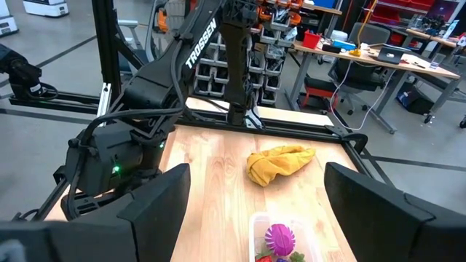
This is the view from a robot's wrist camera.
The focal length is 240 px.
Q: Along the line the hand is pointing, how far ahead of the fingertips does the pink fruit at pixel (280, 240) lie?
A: Estimated 225 millimeters.
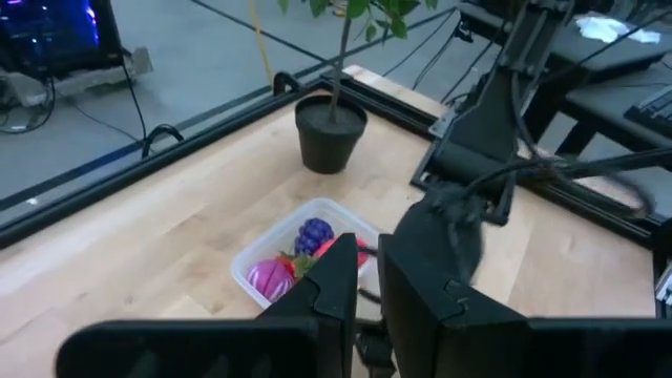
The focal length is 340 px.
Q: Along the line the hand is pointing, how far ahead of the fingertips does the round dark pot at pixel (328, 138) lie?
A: Estimated 431 millimeters.
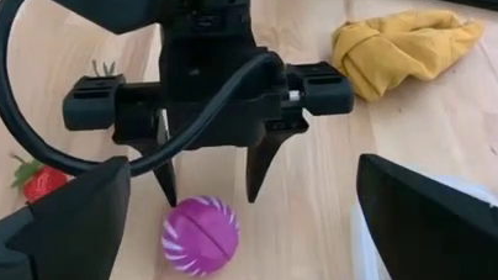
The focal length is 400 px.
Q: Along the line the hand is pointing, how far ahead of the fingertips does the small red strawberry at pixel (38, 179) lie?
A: Estimated 150 millimeters.
